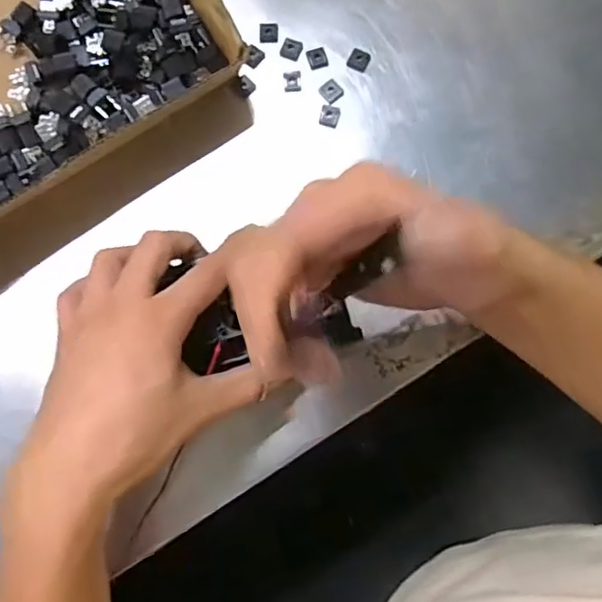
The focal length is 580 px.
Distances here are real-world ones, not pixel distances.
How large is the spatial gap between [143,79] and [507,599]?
0.403m

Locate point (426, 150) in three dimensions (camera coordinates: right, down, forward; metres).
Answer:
(0.081, -0.099, 0.364)

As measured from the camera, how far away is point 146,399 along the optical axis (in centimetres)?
27.5

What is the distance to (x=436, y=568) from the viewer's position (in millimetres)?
482

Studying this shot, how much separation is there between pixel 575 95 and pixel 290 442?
0.289 metres

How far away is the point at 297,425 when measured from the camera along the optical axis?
0.364 metres

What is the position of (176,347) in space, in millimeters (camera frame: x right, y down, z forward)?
(-61, 20, 284)

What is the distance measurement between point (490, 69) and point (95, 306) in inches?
11.46

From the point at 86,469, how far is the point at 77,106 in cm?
21.0

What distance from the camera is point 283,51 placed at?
1.224 feet

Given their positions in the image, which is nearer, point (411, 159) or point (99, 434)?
point (99, 434)

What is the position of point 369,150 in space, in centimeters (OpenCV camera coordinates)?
(4.4, -9.9, 36.1)

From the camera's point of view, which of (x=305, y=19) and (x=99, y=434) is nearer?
(x=99, y=434)

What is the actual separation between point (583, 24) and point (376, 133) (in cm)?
17.9

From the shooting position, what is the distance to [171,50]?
13.53 inches

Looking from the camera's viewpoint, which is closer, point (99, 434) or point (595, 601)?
point (99, 434)

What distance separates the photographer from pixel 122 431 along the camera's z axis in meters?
0.270

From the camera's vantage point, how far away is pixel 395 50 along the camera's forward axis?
0.373 metres

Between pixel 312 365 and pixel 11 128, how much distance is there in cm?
26.3

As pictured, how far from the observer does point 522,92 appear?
366mm

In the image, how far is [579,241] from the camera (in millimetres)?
360
